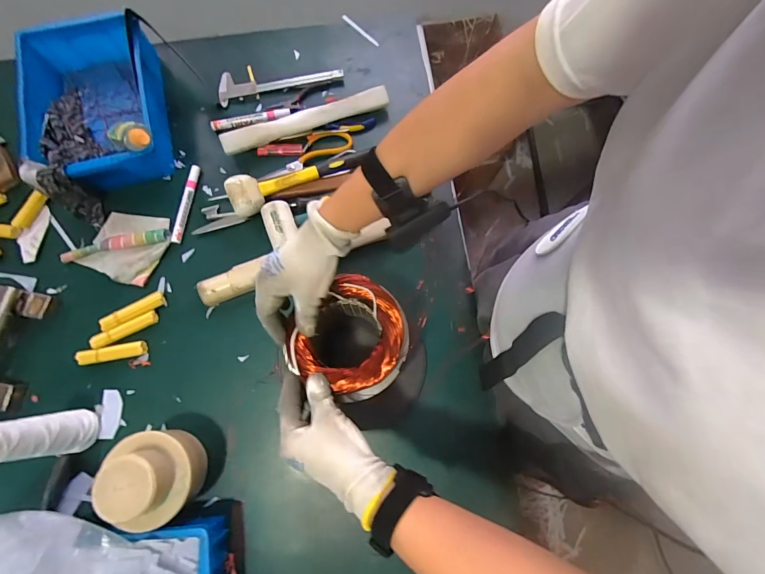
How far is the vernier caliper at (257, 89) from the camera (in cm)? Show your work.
Opposite edges: (218, 101), (343, 70)
True size parallel to the image plane ≈ 23.6 cm
Apparent size = √((343 − 218)² + (101 − 70)²) = 129 px
Focal length ≈ 380 px
Depth = focal length × true size ÷ apparent size = 380 × 23.6 ÷ 129 = 69.5 cm
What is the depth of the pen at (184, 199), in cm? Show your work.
Opposite edges: (197, 165), (174, 243)
True size parallel to the image plane ≈ 13.7 cm
Apparent size = √((197 − 174)² + (243 − 165)²) = 81 px
Depth = focal length × true size ÷ apparent size = 380 × 13.7 ÷ 81 = 64.3 cm
